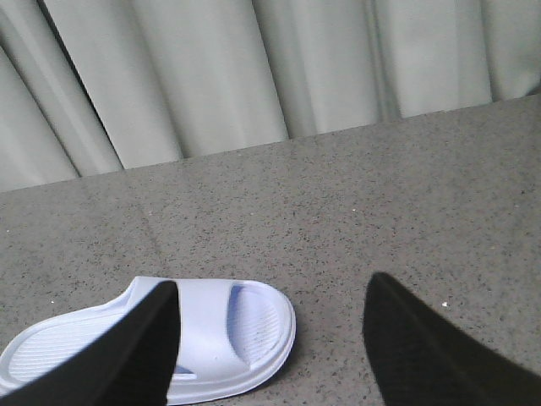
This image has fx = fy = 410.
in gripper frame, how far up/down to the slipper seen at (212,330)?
The TCP, moving up or down in the end effector's frame to center on the slipper seen at (212,330), needs to go 4.9 inches down.

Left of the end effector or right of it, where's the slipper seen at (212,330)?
Relative to the gripper, the slipper seen at (212,330) is on the left.

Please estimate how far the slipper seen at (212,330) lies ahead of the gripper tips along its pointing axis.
In the gripper's forward direction, the gap from the tips to the slipper seen at (212,330) measures 5.8 inches.

